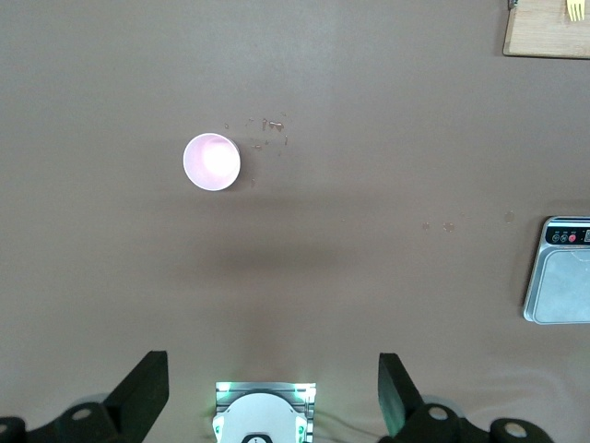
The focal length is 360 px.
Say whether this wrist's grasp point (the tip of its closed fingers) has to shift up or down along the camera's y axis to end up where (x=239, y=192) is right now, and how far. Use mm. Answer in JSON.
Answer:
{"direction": "up", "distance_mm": 115}

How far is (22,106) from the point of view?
0.519m

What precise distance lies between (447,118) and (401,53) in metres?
0.122

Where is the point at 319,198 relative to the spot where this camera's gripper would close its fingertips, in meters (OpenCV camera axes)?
(0.045, -0.106, 0.420)

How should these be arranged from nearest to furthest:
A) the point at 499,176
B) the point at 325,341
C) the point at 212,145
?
the point at 212,145, the point at 499,176, the point at 325,341

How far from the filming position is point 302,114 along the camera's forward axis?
21.32 inches

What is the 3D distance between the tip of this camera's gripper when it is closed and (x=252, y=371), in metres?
0.570

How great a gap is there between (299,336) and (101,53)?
55.5 cm

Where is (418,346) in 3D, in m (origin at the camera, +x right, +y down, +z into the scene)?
(0.233, 0.232, 0.684)

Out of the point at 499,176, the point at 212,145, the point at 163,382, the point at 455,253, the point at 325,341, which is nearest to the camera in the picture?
the point at 163,382

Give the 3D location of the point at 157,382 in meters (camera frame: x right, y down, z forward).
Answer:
(-0.055, 0.061, 0.138)

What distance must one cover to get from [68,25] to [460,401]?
0.945 meters

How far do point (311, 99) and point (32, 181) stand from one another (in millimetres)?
451

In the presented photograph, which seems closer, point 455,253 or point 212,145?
point 212,145

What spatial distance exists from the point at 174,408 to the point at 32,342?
28.7cm

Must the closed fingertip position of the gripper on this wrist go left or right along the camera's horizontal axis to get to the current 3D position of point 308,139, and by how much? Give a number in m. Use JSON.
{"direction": "right", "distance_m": 0.027}

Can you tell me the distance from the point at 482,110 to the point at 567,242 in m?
0.277

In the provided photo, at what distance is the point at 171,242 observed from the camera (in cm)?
59.5

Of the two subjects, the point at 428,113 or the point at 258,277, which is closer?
the point at 428,113

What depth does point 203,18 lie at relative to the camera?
49.4 cm

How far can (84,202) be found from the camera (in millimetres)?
567

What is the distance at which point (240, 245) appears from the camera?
0.603 metres

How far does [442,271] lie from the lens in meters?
0.636

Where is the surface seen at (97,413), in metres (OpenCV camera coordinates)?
(-0.059, 0.055, 0.103)

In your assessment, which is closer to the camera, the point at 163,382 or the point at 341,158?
the point at 163,382

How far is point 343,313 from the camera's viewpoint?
65.3 cm

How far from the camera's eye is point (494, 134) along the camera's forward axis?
0.564 meters
